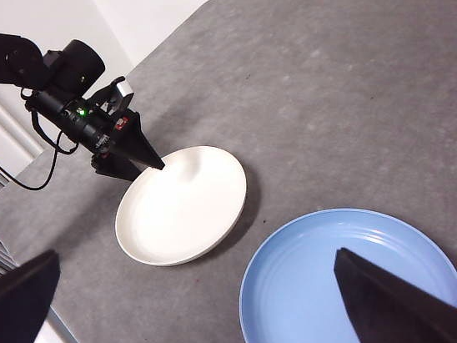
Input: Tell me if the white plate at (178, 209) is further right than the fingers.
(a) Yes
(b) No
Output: (b) No
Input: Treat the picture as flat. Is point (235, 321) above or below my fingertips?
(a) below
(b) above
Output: (a) below
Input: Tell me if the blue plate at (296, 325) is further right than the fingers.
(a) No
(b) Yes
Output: (b) Yes
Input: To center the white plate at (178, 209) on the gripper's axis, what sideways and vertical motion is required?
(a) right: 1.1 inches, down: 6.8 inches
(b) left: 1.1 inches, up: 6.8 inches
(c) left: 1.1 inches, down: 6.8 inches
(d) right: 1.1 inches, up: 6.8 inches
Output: (c) left: 1.1 inches, down: 6.8 inches
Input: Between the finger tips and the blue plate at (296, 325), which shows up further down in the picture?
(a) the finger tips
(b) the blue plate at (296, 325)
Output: (b) the blue plate at (296, 325)
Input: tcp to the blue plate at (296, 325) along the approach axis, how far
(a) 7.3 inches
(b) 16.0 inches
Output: (a) 7.3 inches
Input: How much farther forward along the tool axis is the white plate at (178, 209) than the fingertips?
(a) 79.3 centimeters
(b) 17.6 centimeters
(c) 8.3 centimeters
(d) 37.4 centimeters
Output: (d) 37.4 centimeters
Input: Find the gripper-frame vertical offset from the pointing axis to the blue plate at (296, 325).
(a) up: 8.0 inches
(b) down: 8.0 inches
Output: (b) down: 8.0 inches
